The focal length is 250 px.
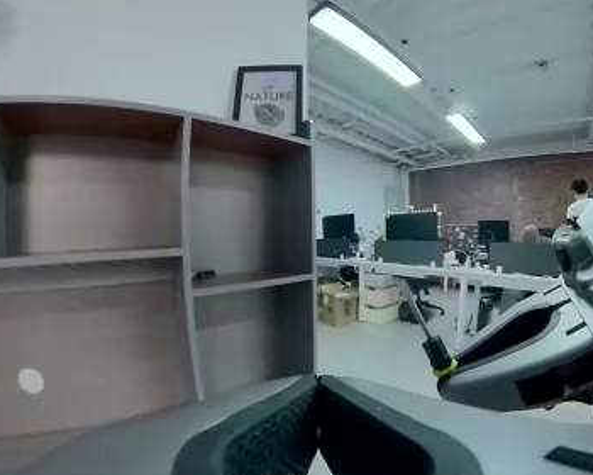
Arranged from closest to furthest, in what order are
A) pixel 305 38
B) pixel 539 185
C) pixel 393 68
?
pixel 305 38
pixel 393 68
pixel 539 185

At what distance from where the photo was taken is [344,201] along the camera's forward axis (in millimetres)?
4175

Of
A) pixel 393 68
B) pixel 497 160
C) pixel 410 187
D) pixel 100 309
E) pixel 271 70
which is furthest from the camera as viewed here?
pixel 410 187

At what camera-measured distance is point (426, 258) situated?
223.3cm

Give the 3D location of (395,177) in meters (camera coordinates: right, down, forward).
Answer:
(2.001, -1.248, 4.925)

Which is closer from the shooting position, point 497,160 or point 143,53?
point 143,53

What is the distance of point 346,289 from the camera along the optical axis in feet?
10.142

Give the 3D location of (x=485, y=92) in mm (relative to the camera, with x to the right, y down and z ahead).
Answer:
(2274, -1828, 2461)

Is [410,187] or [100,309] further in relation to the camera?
[410,187]

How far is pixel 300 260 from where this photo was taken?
550mm

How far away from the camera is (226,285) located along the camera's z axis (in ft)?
1.309

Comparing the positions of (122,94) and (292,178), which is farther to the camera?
(292,178)

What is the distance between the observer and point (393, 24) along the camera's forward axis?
1.735 metres

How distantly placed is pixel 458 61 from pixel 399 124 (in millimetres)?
1350

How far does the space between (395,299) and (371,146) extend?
2.633 m

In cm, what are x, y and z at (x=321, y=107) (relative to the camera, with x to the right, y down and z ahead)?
(32.1, -179.4, 332.7)

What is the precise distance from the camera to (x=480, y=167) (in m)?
4.061

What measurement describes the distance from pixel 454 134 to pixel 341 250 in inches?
114.51

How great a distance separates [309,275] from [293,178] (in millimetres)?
219

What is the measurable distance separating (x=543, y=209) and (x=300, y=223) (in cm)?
496.5

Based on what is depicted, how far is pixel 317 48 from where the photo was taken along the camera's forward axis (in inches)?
83.13

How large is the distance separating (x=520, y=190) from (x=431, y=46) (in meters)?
3.255

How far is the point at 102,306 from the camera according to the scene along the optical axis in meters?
0.383
